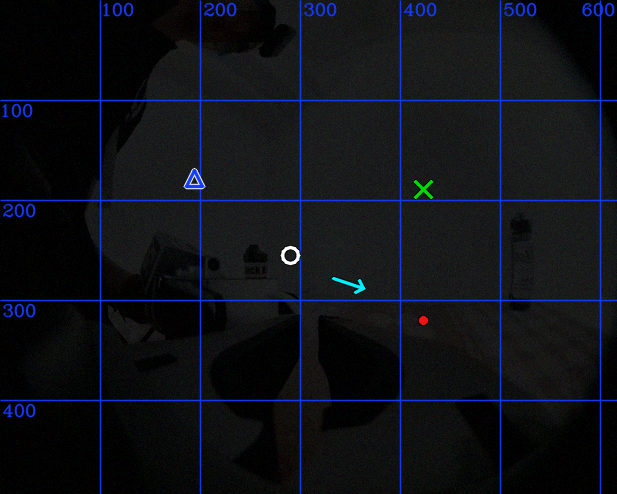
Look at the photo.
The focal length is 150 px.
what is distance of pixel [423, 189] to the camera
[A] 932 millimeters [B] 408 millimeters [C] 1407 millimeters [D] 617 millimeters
[B] 408 millimeters
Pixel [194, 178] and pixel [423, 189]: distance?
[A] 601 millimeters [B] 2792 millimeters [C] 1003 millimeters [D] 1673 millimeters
[C] 1003 millimeters
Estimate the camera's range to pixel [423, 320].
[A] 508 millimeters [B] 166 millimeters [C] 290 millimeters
[C] 290 millimeters
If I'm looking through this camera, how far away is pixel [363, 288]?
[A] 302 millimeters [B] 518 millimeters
[B] 518 millimeters
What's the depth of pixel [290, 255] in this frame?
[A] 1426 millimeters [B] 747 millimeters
[B] 747 millimeters
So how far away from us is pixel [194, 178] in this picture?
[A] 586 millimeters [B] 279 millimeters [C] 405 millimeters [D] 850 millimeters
[A] 586 millimeters
